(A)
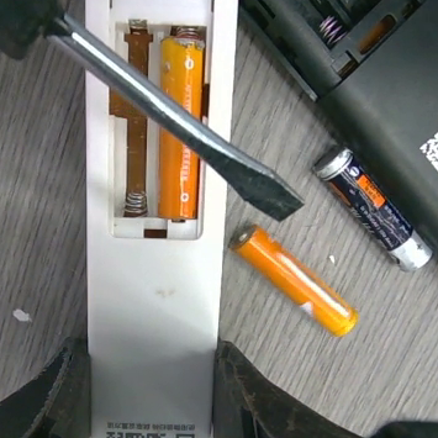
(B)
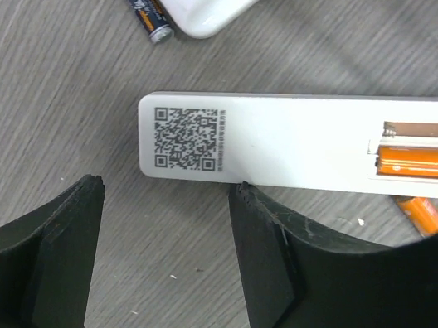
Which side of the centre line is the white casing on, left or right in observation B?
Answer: Right
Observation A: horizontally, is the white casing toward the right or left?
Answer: Left
